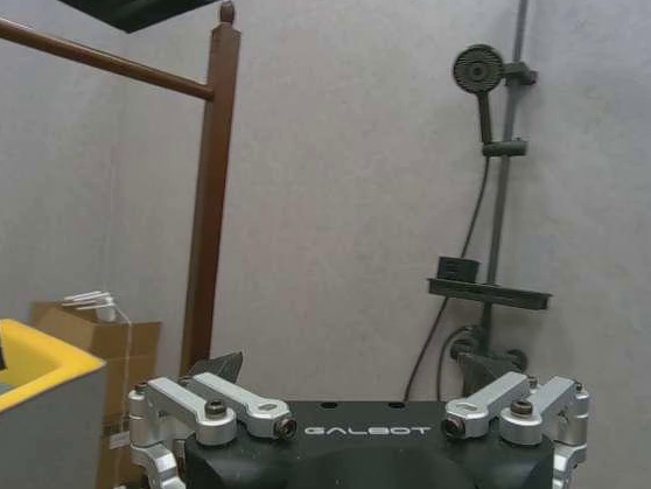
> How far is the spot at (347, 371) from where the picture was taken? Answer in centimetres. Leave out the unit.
146
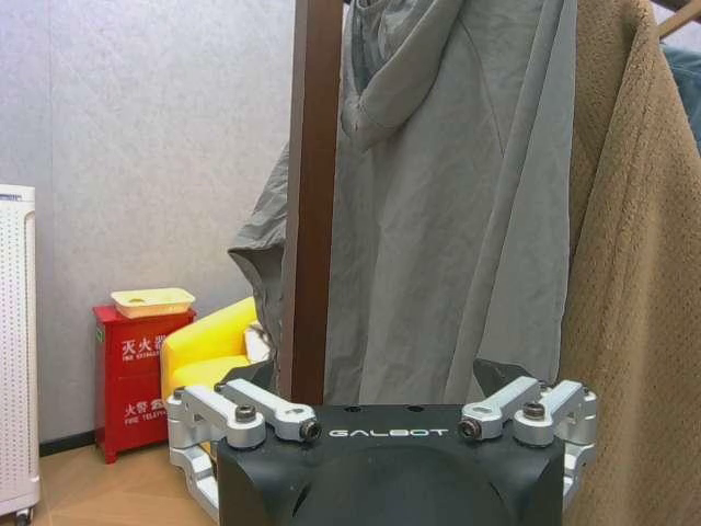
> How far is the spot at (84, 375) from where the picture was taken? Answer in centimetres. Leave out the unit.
160
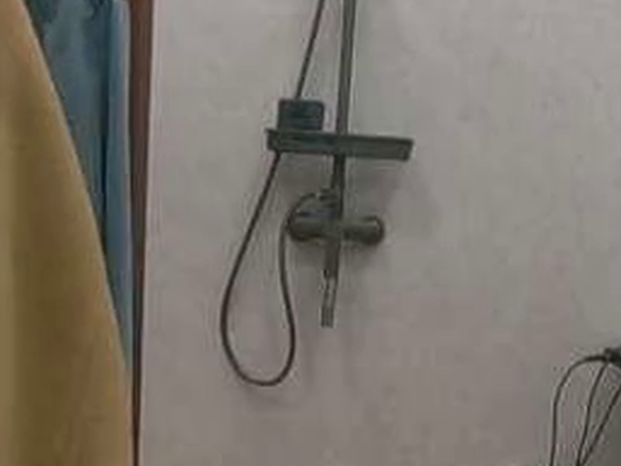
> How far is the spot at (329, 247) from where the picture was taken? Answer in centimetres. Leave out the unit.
188
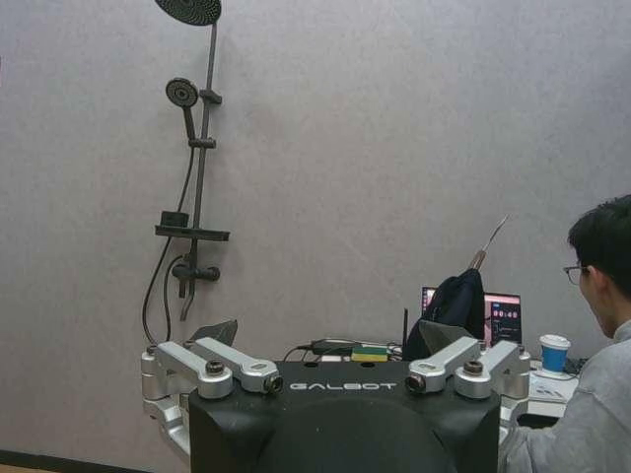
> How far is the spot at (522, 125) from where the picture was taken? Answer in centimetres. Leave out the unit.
150
